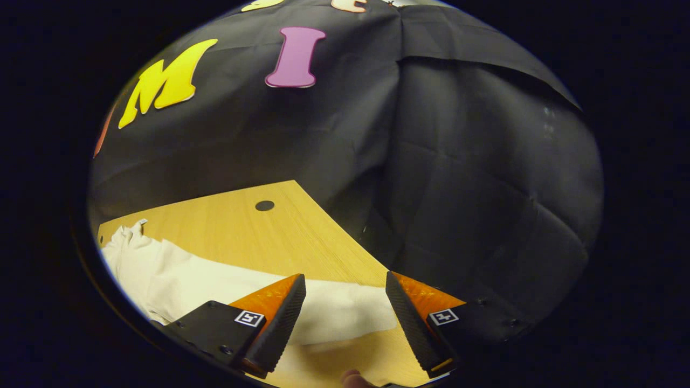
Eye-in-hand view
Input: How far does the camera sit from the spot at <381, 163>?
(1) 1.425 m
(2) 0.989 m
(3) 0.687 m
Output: (3)
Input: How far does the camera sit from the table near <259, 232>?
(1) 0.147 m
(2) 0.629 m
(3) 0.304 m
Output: (3)
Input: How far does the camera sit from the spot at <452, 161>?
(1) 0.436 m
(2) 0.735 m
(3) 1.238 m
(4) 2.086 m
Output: (1)
